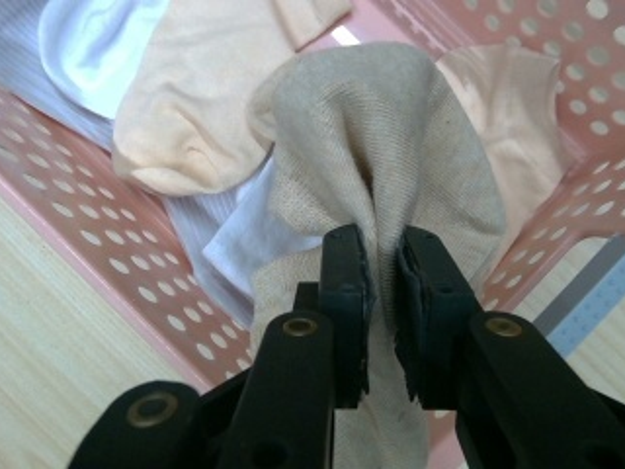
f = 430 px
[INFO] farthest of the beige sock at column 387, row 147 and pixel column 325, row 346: beige sock at column 387, row 147
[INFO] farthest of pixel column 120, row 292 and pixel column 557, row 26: pixel column 557, row 26
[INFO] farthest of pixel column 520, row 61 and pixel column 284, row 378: pixel column 520, row 61
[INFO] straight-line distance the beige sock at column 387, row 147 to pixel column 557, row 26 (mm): 133
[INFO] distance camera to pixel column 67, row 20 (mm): 221
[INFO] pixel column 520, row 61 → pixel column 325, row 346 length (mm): 193
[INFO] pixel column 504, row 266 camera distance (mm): 205
